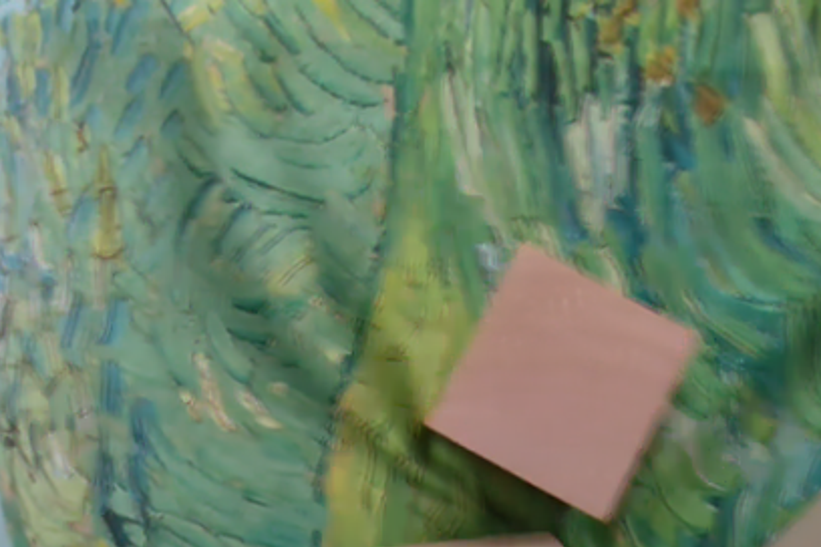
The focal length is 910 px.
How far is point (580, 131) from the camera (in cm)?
31.6
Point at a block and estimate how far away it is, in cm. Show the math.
Position in the image: (552, 405)
Edge pixels: (515, 476), (613, 291)
Apparent span = √((613 - 515)² + (476 - 291)²) = 209 px
True span ≈ 5.9 cm
Depth = focal length × true span / apparent span = 910 × 5.9 / 209 = 25.7 cm
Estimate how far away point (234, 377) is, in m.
0.303
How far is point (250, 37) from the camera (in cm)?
30.8
